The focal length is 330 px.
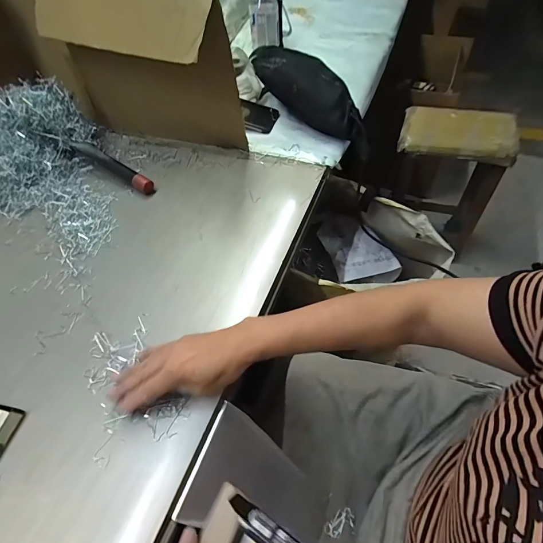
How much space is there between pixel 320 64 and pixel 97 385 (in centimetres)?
67.9

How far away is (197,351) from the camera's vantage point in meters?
0.346

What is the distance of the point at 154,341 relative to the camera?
431 millimetres

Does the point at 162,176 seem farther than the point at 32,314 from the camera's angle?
Yes

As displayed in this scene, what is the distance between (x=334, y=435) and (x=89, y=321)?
0.386m

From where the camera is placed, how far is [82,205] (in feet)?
1.908

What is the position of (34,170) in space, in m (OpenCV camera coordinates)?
(-0.441, -0.187, 0.612)

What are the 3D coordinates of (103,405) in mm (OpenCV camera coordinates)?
(-194, 155, 381)

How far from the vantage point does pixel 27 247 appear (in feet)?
1.784

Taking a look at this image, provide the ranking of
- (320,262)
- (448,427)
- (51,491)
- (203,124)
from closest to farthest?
1. (51,491)
2. (448,427)
3. (203,124)
4. (320,262)

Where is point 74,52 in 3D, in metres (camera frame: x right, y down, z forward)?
(-0.371, -0.412, 0.620)

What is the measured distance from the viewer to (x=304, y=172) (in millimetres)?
613

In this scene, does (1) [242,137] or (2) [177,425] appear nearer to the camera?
(2) [177,425]

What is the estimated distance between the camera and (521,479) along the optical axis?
0.222 m

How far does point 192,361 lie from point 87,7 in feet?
1.811

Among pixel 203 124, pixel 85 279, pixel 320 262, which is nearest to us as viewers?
pixel 85 279

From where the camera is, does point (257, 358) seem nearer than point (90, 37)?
Yes

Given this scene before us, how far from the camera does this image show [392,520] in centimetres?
38.9

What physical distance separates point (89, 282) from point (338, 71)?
90.3 centimetres

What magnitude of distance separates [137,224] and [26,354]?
0.800 ft

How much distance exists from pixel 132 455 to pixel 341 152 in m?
0.592

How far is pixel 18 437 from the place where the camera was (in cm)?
36.8

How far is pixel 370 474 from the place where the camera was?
0.456 m
